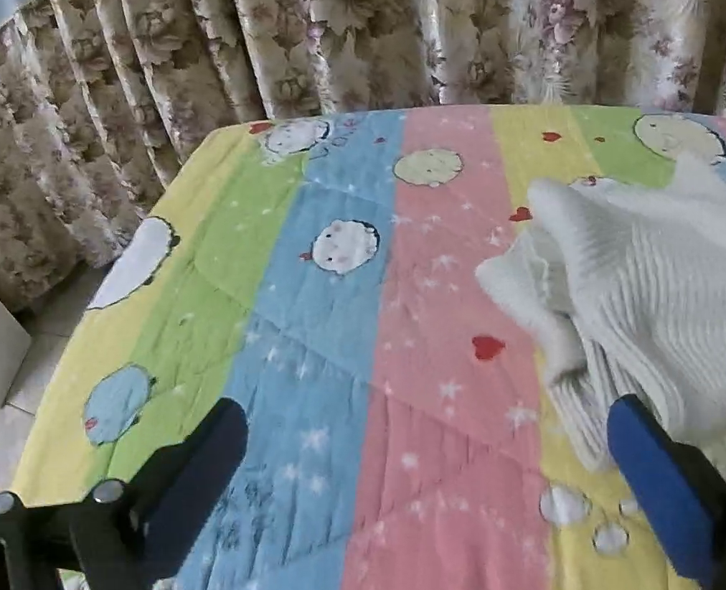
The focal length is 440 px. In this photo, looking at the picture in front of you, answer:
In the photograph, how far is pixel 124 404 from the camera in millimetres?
326

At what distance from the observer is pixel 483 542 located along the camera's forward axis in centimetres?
21.3

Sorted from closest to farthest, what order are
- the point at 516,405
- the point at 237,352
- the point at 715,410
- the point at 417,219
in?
the point at 715,410 → the point at 516,405 → the point at 237,352 → the point at 417,219

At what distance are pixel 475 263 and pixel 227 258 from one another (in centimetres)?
23.8

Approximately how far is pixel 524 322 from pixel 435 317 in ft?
0.233

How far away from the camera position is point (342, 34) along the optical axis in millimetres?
655

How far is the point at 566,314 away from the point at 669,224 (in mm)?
106

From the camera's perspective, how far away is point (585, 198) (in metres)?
0.268

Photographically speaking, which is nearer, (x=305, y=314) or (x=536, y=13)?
(x=305, y=314)

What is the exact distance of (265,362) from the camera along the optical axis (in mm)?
331

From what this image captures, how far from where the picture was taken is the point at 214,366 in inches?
13.25

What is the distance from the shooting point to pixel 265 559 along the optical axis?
22.7 centimetres

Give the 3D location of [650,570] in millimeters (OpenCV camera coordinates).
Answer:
(152, 159, 171)

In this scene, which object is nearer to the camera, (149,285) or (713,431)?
(713,431)

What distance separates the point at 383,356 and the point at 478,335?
0.229 feet

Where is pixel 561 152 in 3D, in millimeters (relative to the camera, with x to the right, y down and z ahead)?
(223, -162, 447)

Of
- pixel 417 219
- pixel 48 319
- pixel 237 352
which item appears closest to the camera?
pixel 237 352

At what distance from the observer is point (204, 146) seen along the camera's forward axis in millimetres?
609

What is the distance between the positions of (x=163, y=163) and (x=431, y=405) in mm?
877

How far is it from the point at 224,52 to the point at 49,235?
104.8 cm

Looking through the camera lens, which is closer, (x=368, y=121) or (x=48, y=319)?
(x=368, y=121)

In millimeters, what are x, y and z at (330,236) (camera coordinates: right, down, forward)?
(-31, -55, 416)

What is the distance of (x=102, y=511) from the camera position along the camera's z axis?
67mm
